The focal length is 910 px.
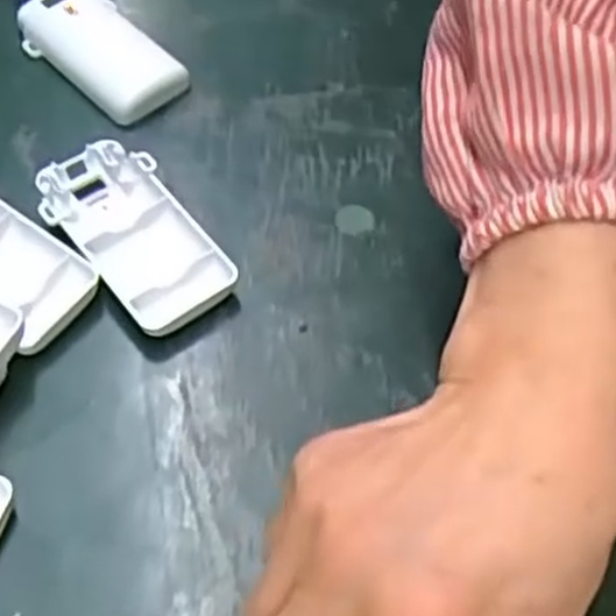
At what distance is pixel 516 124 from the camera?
24.4 centimetres

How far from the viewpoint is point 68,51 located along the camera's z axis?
17.20 inches

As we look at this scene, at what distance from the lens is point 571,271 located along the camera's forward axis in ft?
0.770

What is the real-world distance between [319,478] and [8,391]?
0.162 m

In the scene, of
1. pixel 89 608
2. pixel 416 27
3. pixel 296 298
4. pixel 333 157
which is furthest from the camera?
pixel 416 27

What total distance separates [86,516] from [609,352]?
188 millimetres

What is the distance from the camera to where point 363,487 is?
0.226 metres

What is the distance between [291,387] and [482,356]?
0.122 meters

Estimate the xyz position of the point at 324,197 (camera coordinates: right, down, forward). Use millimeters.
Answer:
(7, -49, 402)

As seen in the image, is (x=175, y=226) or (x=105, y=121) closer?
(x=175, y=226)

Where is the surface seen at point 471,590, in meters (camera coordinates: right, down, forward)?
(0.036, 0.061, 0.205)

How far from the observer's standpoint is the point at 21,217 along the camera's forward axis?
369mm

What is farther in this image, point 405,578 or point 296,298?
point 296,298

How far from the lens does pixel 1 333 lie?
1.073 feet

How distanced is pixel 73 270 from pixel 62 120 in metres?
0.099

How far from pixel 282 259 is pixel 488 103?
15.0 cm

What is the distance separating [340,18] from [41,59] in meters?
0.157

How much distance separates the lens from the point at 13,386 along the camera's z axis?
348 millimetres

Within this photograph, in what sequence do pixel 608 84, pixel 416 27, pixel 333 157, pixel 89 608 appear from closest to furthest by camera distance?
pixel 608 84 → pixel 89 608 → pixel 333 157 → pixel 416 27

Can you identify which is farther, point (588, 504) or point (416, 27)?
point (416, 27)

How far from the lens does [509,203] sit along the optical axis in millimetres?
253

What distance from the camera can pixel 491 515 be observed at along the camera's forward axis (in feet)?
0.697

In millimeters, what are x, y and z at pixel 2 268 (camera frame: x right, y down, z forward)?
(-124, -16, 364)
